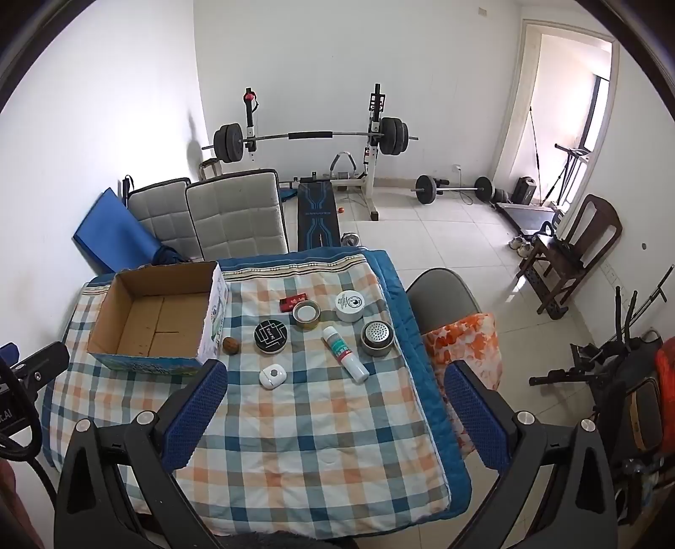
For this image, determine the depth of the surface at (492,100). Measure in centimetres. About 167.8cm
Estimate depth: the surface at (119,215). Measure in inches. About 31.7in
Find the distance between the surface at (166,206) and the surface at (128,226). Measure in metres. About 0.207m
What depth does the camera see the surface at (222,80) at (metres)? About 1.465m
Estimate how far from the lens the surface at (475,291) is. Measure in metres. About 1.593m
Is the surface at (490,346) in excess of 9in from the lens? Yes
